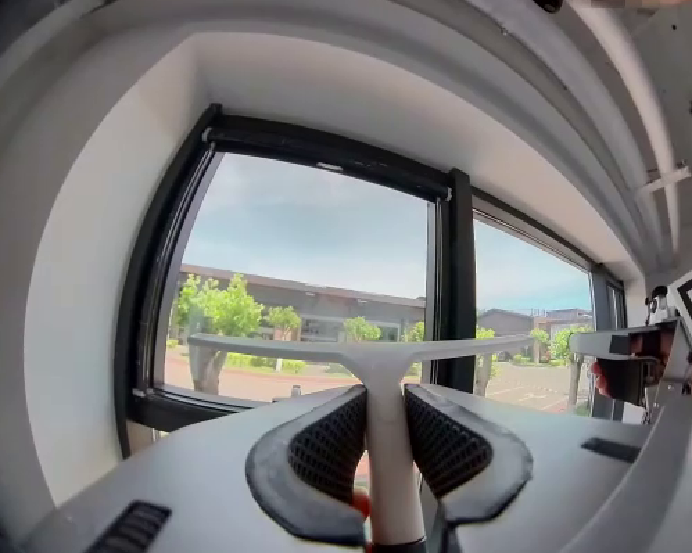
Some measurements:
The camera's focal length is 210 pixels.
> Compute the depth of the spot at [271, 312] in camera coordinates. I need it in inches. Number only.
24.0
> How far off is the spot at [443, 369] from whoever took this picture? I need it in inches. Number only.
21.2
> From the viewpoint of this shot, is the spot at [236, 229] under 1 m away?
Yes.
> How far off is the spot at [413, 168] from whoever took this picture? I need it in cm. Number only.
68.8
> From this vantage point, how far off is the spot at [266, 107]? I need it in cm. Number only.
57.3
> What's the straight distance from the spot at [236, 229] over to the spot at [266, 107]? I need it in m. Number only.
0.406
